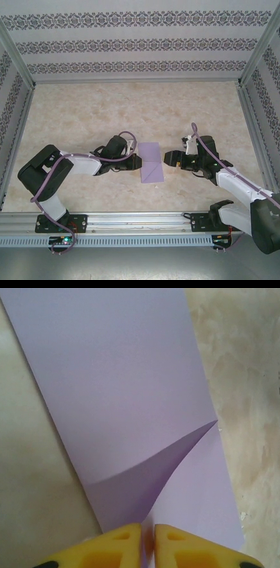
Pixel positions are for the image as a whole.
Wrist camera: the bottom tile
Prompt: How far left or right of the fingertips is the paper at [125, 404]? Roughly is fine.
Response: 1 centimeter left.

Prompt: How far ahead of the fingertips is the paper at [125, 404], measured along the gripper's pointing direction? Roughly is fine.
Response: 4 centimeters.

